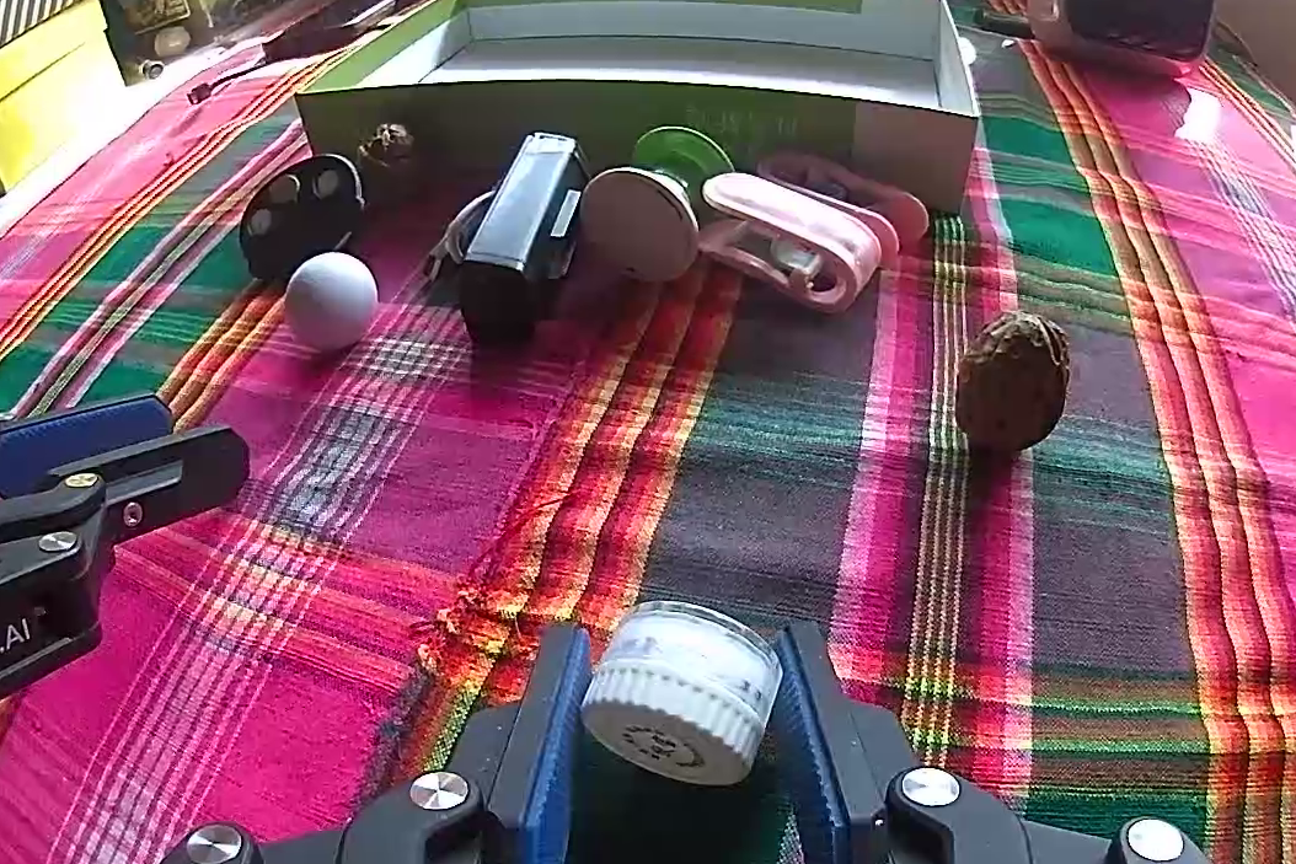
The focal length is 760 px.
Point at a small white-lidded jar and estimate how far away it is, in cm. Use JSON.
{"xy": [685, 697], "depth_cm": 9.7}
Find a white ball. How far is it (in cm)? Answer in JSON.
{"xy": [331, 300], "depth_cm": 17.7}
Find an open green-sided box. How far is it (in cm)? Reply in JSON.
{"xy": [652, 87], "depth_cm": 21.1}
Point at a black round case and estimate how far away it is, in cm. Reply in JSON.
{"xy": [303, 229], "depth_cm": 21.4}
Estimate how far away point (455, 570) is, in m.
0.145
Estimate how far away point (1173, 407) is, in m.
0.164
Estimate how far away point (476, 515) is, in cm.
15.3
